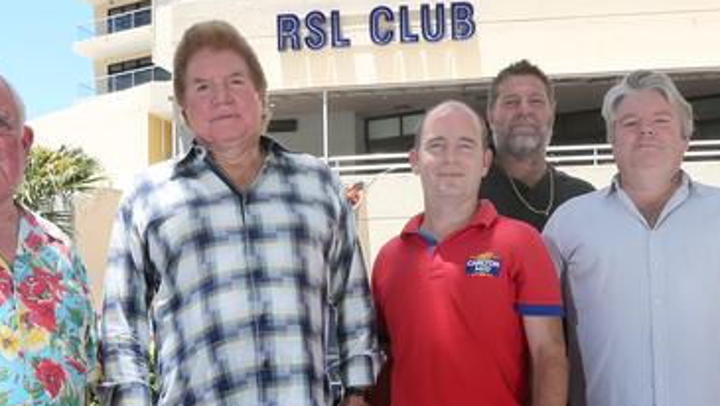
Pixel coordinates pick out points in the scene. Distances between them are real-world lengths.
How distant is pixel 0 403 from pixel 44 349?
0.57 feet

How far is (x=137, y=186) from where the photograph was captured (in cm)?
282

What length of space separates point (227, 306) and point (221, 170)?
0.42 m

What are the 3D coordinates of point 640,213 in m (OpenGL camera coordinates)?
(0.86, -0.03, -2.93)

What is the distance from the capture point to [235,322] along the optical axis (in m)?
2.67

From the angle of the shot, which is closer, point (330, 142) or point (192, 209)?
point (192, 209)

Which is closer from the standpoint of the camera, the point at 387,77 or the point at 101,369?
the point at 101,369

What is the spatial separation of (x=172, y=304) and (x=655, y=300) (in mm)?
1404

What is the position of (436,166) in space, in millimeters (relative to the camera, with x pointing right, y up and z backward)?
(239, 112, -2988)

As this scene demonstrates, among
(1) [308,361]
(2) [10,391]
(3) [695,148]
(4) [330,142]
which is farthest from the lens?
(4) [330,142]

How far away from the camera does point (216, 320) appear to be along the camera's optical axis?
2.67 m

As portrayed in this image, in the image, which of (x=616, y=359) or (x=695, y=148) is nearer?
(x=616, y=359)

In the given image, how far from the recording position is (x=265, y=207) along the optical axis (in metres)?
2.78

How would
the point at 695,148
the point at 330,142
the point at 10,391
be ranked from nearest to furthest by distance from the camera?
the point at 10,391, the point at 695,148, the point at 330,142

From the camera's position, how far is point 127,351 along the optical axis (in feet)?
8.85

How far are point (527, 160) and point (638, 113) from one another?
76cm

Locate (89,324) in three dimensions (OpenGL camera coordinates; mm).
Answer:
(-746, -336, -2656)

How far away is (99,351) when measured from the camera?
9.01 ft

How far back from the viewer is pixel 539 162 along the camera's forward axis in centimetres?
370

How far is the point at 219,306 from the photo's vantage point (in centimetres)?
267

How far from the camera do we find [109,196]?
26.0 meters

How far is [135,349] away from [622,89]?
5.55 ft

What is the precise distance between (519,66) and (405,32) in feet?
58.4
